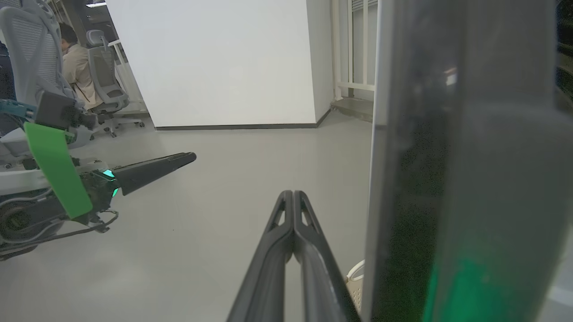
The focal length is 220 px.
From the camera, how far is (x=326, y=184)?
917 mm

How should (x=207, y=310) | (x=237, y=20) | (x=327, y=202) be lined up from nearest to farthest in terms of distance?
(x=207, y=310) < (x=327, y=202) < (x=237, y=20)

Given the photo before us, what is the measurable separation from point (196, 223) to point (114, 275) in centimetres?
27.6

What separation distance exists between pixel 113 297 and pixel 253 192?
1.804 ft

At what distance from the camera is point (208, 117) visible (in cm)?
177.6

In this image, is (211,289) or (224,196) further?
(224,196)

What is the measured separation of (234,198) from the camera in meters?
0.912

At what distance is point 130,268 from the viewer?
640 millimetres

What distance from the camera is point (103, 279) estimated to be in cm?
62.9

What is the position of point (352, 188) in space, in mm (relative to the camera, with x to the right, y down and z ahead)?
(258, 115, 878)

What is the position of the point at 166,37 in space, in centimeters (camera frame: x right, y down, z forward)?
(-87.6, -87.5, 152.9)

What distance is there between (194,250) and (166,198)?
1.297 ft

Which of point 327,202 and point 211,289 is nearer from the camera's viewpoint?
point 211,289

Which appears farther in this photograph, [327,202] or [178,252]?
[327,202]

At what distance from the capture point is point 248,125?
1.704m

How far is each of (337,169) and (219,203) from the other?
1.788ft

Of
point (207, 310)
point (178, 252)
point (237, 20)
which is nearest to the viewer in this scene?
point (207, 310)

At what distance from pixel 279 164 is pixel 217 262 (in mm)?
601

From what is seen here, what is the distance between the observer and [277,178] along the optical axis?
101.3 cm

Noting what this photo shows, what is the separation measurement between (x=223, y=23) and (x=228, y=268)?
142.9 centimetres

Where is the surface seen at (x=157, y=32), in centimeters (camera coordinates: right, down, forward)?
(-94.0, -91.4, 152.7)

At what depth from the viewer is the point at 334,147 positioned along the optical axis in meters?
1.234

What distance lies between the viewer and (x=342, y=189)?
0.874 metres
